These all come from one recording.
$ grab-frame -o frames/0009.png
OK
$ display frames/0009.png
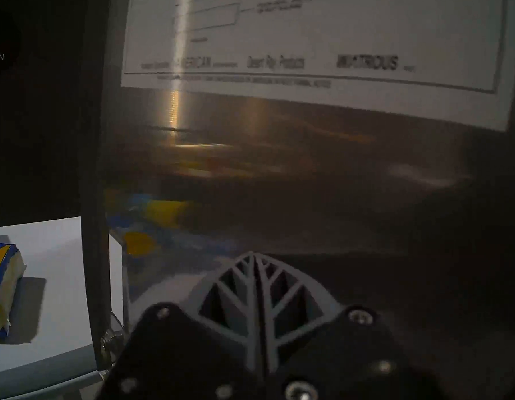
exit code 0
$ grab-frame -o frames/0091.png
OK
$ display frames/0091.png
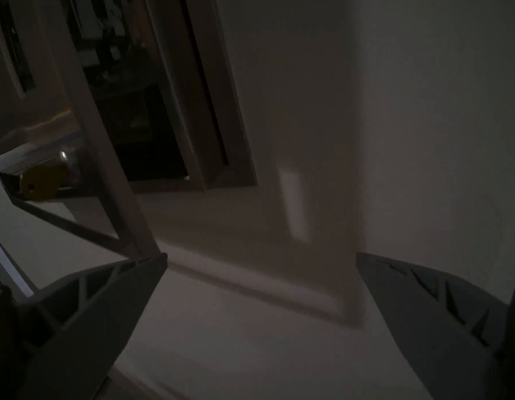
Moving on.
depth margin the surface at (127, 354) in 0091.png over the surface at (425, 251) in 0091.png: 36.0 cm
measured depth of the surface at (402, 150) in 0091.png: 22.6 cm
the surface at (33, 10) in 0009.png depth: 96.5 cm
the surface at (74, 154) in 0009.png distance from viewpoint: 136.3 cm
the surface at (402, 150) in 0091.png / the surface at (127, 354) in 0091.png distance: 72.3 cm
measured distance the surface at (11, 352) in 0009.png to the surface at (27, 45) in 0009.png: 133.2 cm
